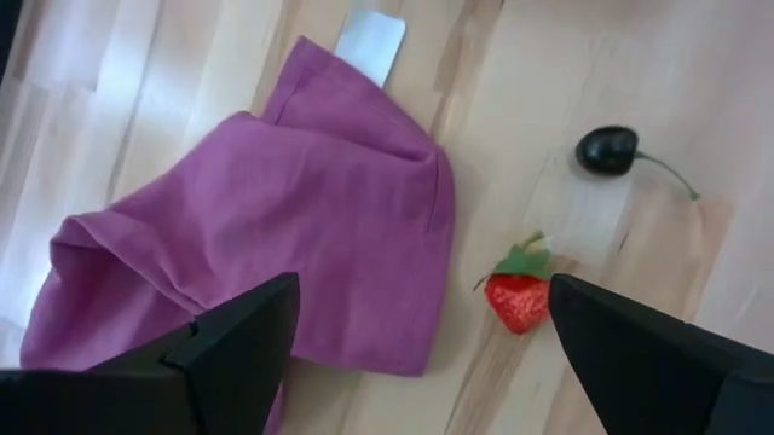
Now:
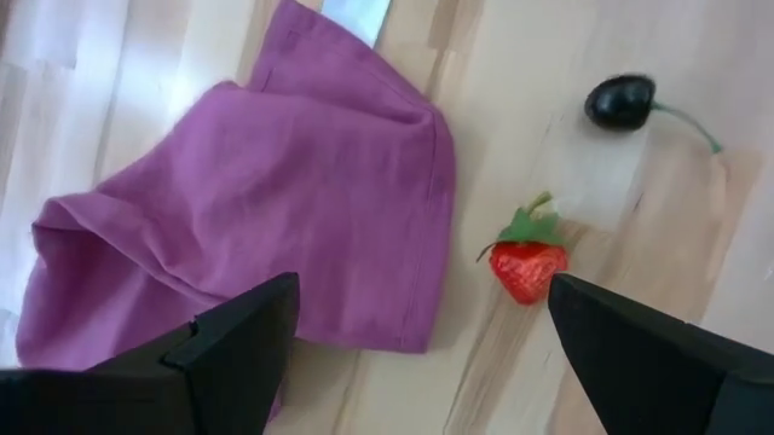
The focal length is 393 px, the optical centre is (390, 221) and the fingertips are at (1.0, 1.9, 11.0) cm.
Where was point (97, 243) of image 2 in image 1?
[110, 260]
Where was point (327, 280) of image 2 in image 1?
[330, 304]
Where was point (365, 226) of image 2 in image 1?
[369, 254]
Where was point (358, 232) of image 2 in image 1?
[362, 260]
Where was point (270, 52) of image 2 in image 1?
[285, 87]
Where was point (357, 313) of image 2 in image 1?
[358, 336]
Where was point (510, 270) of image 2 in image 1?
[505, 301]
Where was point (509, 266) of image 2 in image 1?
[504, 297]
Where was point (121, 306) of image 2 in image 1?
[129, 321]
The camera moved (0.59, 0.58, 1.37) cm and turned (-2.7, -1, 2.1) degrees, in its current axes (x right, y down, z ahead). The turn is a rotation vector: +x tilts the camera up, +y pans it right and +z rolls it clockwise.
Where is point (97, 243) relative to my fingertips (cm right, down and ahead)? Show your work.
In image 1: (110, 260)
Lens distortion: small
With the camera's turn undone = (110, 260) rotated by (2.7, 1, -2.1) degrees = (123, 251)
Shift in x = 123 − 97 = 26 px
Pixels from centre = 123 − 390 = -267 px
Depth = (focal length × move right − pixels from centre × move ahead) ÷ shift = (393 × 0.59 − (-267) × 1.37) ÷ 26 = (231.87 − (-365.79)) ÷ 26 = 597.66 ÷ 26 = 23.0 cm
Right of the camera ≈ -17.4 cm
Down from the camera ≈ 1.3 cm
Offset = (right, down, depth) − fingertips = (-17.4, 1.3, 23.0) − (1.0, 1.9, 11.0) = (-18.4, -0.6, 12.0) cm
Between the fingers? no
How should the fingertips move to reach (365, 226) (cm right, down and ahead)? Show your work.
In image 1: (369, 254)
Lens distortion: small
With the camera's turn undone = (369, 254) rotated by (2.7, 1, -2.1) degrees = (377, 236)
Shift in x = 377 − 365 = 12 px
Pixels from centre = 377 − 390 = -13 px
Depth = (focal length × move right − pixels from centre × move ahead) ÷ shift = (393 × 0.59 − (-13) × 1.37) ÷ 12 = (231.87 − (-17.81)) ÷ 12 = 249.68 ÷ 12 = 20.8 cm
Right of the camera = (x − centre x) × depth ÷ focal length = (365 − 390) × 20.8 ÷ 393 = -1.3 cm
Down from the camera = (y − centre y) × depth ÷ focal length = (226 − 221) × 20.8 ÷ 393 = 0.3 cm
Offset = (right, down, depth) − fingertips = (-1.3, 0.3, 20.8) − (1.0, 1.9, 11.0) = (-2.3, -1.6, 9.8) cm
Between the fingers? no
